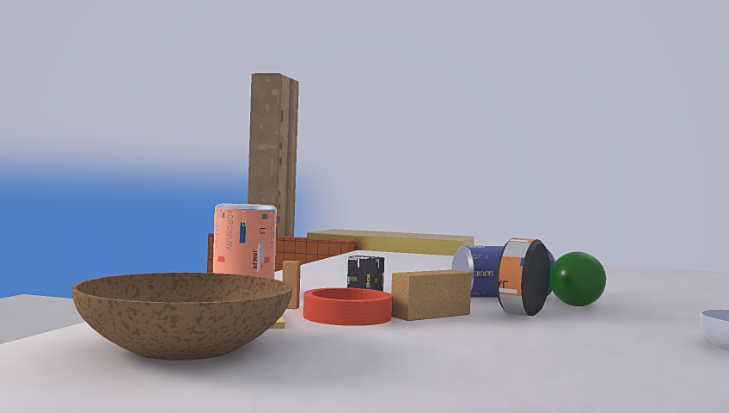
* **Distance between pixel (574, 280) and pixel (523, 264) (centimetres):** 11.6
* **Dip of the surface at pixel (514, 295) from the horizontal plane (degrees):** 66
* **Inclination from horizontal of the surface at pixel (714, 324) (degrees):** 86
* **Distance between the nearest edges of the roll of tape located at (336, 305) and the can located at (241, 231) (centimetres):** 9.4
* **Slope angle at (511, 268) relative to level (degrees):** 74
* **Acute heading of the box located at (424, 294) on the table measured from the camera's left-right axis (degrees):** 36
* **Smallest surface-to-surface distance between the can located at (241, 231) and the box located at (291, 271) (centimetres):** 5.7
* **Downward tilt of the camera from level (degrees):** 1
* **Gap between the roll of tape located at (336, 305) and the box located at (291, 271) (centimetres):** 2.0
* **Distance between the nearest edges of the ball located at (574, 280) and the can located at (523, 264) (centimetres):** 3.1
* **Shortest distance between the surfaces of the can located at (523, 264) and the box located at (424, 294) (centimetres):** 2.7
